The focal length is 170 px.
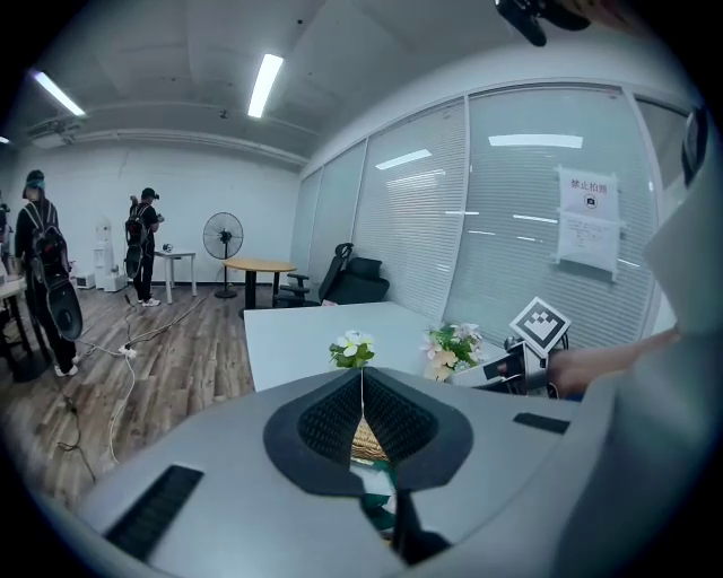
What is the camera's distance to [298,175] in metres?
3.319

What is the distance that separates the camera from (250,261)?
2186 millimetres

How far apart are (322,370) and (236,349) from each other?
153.7 cm

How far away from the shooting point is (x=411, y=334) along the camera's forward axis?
775 mm

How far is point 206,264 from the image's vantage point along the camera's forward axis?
2.617 metres

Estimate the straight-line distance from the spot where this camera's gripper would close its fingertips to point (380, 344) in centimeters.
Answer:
56.7

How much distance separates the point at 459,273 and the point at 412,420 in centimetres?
103.8

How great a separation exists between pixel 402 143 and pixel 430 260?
3.617 ft

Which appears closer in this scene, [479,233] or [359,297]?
[479,233]

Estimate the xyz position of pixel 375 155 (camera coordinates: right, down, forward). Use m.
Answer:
(0.165, -1.337, 1.505)

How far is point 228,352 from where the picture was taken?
1339 mm

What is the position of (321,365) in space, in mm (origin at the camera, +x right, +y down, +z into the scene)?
(-111, 235, 467)

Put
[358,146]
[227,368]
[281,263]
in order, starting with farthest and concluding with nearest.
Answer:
[281,263] → [358,146] → [227,368]

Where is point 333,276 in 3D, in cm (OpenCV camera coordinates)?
(-22.8, -8.1, 150.0)

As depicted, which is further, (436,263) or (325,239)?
(325,239)

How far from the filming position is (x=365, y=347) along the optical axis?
14.54 inches

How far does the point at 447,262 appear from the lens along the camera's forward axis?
0.977 meters

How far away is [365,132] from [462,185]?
151.3 centimetres

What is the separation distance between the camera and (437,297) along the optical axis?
102.5 centimetres

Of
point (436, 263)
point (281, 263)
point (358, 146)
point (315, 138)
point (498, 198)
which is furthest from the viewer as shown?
point (315, 138)

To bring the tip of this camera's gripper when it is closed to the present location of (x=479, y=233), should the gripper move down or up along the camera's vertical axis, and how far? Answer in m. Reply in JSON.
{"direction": "up", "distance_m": 0.348}

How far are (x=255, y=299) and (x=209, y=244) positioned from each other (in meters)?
1.245

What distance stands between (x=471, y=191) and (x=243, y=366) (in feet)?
7.066

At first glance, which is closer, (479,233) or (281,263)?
(479,233)

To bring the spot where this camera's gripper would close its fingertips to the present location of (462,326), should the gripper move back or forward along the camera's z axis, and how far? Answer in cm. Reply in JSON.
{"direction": "forward", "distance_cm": 32.4}

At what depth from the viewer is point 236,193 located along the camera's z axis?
2698mm

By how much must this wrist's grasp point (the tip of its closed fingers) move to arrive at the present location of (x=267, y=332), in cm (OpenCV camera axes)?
(-34.8, 12.2, 46.5)
